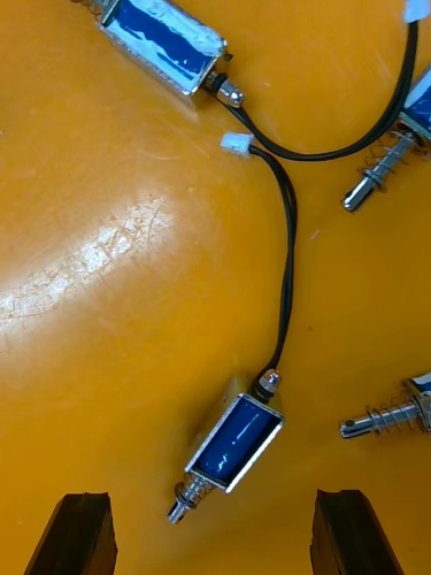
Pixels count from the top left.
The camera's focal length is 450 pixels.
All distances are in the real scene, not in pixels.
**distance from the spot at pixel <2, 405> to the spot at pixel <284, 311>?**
9.2 cm.

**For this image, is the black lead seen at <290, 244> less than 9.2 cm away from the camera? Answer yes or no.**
No.

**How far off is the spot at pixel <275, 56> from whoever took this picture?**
12.2 cm.

